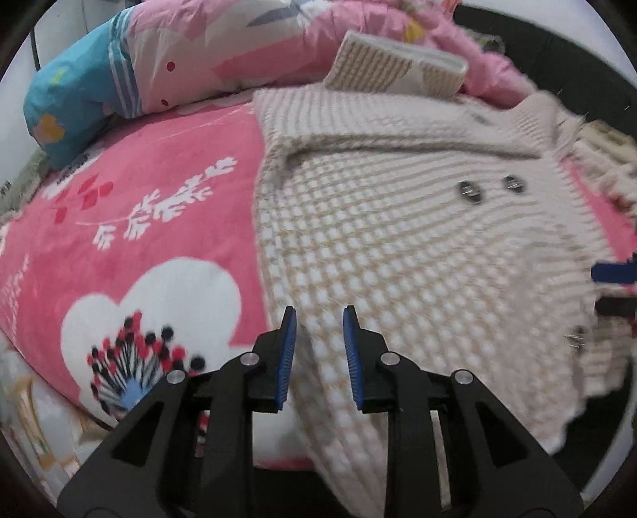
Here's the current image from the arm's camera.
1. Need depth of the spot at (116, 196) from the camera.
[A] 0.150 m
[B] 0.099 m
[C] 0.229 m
C
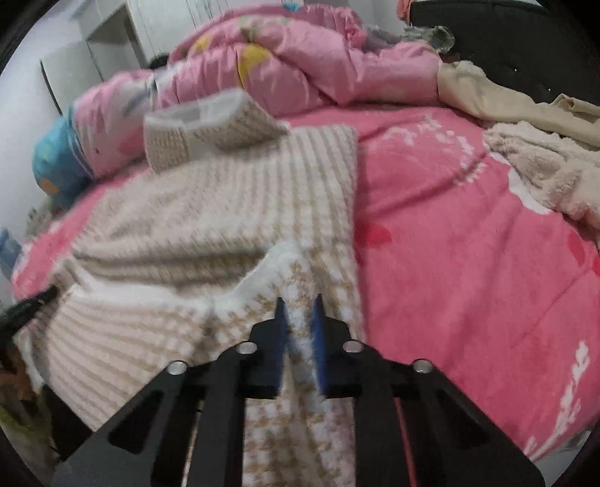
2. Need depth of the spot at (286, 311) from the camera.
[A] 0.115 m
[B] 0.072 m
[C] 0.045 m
A
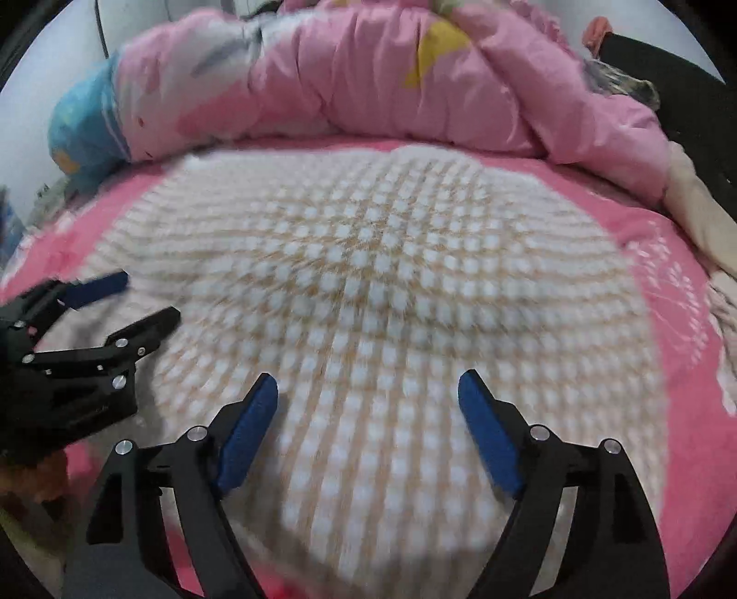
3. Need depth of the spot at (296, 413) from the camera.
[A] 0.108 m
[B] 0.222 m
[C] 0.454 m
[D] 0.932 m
A
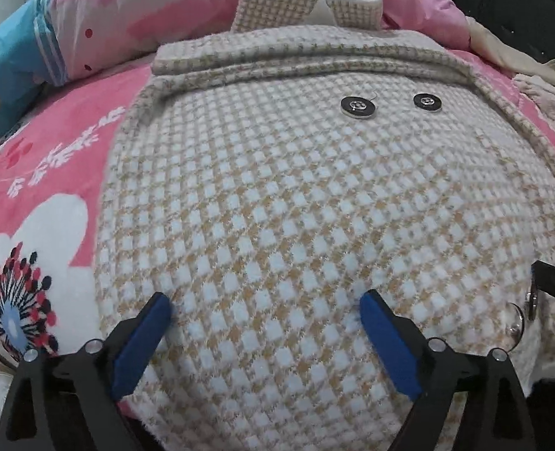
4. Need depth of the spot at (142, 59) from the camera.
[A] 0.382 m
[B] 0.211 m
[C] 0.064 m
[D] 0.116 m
A
